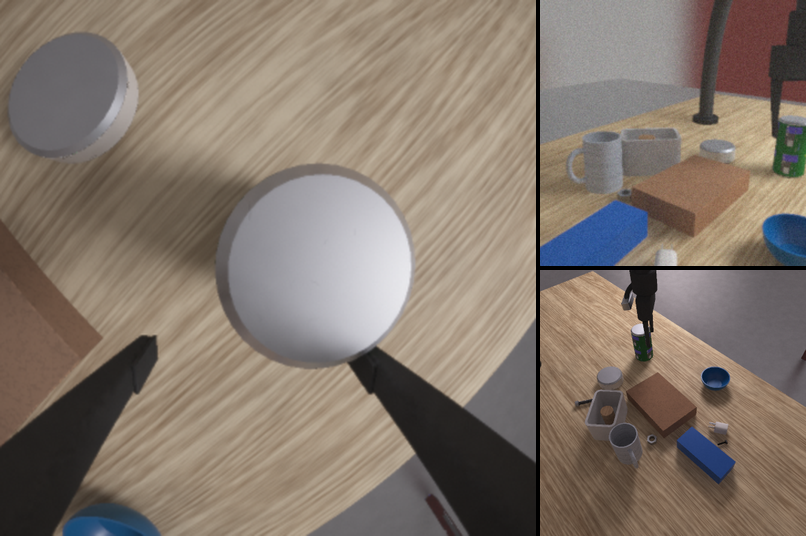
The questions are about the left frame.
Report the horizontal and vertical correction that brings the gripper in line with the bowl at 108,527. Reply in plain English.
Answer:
It needs 12.9 centimeters left and 23.3 centimeters down.
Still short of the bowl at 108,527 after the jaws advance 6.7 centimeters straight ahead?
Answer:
Yes
